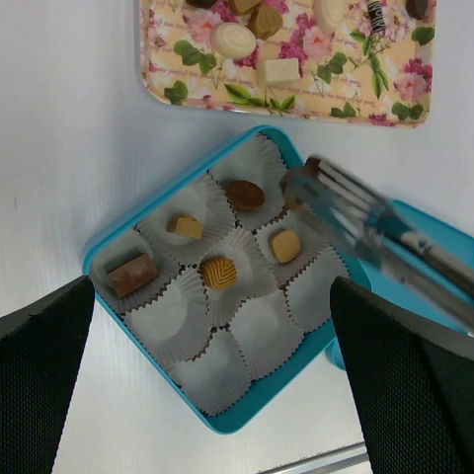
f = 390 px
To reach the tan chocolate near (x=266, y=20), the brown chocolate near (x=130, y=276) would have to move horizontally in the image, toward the right.
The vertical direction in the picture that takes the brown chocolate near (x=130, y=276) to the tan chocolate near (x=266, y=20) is up.
